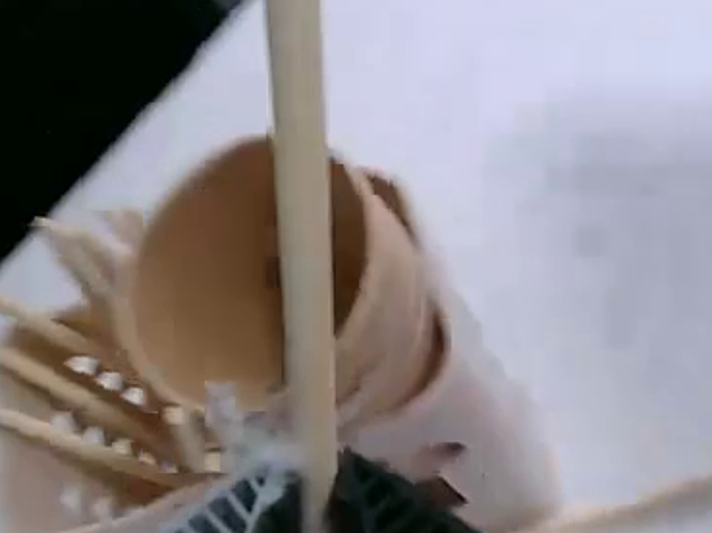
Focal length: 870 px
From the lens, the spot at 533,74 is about 17 in away.
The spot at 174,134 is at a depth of 21 in.
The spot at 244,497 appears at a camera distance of 5 in.
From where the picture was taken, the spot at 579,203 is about 16 in away.
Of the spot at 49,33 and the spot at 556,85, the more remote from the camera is the spot at 49,33.
